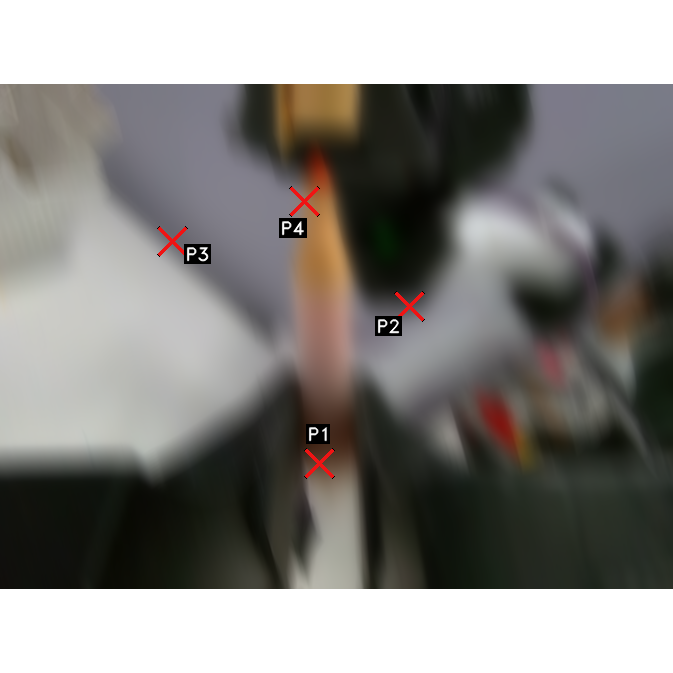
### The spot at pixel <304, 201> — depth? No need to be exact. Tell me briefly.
107 mm or so.

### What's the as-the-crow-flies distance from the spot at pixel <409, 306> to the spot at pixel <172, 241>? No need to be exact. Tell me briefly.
About 398 mm apart.

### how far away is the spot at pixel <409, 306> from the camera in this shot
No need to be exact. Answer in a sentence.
Its depth is about 800 mm.

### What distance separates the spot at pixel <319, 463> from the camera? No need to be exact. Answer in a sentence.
Its depth is about 131 mm.

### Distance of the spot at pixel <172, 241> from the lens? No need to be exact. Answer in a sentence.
That's 756 mm.

